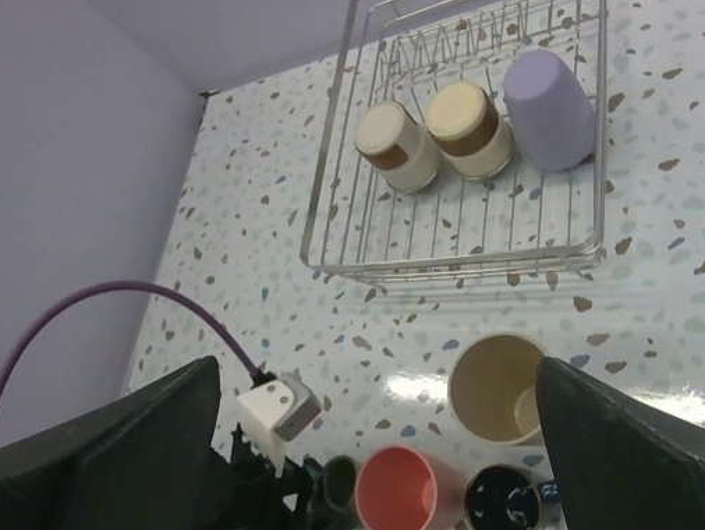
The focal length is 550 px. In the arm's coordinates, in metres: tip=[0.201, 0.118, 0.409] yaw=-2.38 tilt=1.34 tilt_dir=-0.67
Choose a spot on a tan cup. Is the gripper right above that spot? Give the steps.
Tan cup: pixel (492, 380)
Where the gripper would land: (623, 493)
Gap right in the picture ≈ -0.081 m
Gap up in the picture ≈ 0.093 m
Picture right, in the arm's axes = (cos(yaw), sin(yaw)) = (cos(-2.38), sin(-2.38)) = (-0.724, -0.690)
Picture up, in the arm's axes = (-sin(yaw), cos(yaw)) = (0.690, -0.724)
Move = gap right × picture right + gap up × picture up = -0.081 × (-0.724, -0.690) + 0.093 × (0.690, -0.724) = (0.123, -0.011) m
Target = tip + move = (0.201, 0.118) + (0.123, -0.011) = (0.324, 0.107) m
Distance to move = √(0.123² + (-0.011)²) = 0.123 m
Lined up (within 0.02 m)? 0.123 ≥ 0.02, so no
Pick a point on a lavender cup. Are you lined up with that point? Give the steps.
Lavender cup: pixel (548, 105)
Where the gripper would land: (623, 493)
Gap right in the picture ≈ 0.011 m (as if seen from straight overhead; perspective puts the point's pixel left of the landing spot)
Gap up in the picture ≈ 0.313 m
Picture right, in the arm's axes = (cos(yaw), sin(yaw)) = (cos(-2.38), sin(-2.38)) = (-0.724, -0.690)
Picture up, in the arm's axes = (-sin(yaw), cos(yaw)) = (0.690, -0.724)
Move = gap right × picture right + gap up × picture up = 0.011 × (-0.724, -0.690) + 0.313 × (0.690, -0.724) = (0.208, -0.234) m
Target = tip + move = (0.201, 0.118) + (0.208, -0.234) = (0.409, -0.116) m
Distance to move = √(0.208² + (-0.234)²) = 0.313 m
Lined up (within 0.02 m)? 0.313 ≥ 0.02, so no
